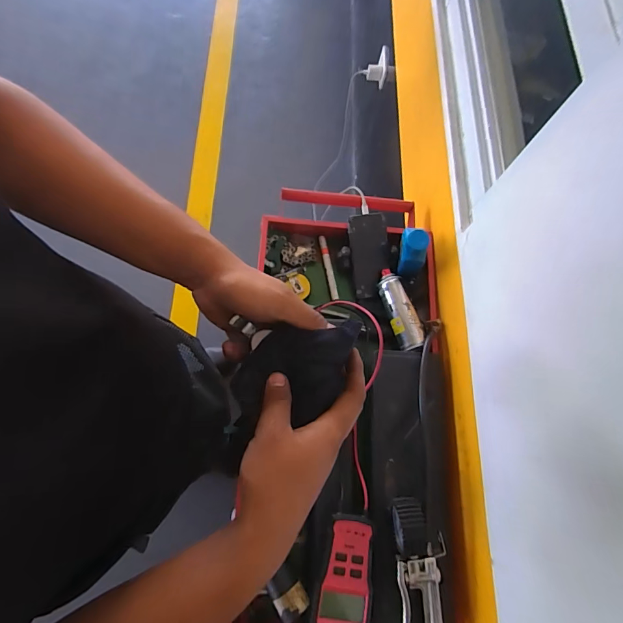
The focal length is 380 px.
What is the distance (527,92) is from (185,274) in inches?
50.91

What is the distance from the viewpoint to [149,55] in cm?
184.2

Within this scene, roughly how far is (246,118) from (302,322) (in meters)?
1.72

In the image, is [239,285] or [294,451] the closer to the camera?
[294,451]

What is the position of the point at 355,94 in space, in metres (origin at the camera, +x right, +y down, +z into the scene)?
(0.175, -0.867, 1.537)

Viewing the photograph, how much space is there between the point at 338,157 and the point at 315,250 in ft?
3.47

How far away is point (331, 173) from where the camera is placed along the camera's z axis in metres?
1.71

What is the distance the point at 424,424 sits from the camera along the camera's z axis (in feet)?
2.06

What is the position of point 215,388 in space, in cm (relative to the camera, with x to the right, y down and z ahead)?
(-14.2, 11.4, 56.9)

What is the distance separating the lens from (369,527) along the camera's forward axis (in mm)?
576

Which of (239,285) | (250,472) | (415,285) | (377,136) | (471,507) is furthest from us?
(377,136)

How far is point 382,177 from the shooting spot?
164.4cm

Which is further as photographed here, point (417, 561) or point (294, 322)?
point (417, 561)

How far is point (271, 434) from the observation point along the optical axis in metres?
0.30

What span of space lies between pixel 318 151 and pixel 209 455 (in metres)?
1.51

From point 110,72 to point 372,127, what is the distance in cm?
136.0

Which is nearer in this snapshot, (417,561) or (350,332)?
(350,332)

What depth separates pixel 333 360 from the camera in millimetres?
341

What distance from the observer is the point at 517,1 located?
101.4 centimetres

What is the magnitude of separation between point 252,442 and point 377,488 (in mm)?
377

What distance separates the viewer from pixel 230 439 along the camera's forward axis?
560 mm

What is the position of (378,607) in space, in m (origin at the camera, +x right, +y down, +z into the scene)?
(0.095, 0.422, 0.549)

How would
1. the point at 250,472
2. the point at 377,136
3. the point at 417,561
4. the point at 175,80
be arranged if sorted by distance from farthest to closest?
the point at 175,80
the point at 377,136
the point at 417,561
the point at 250,472
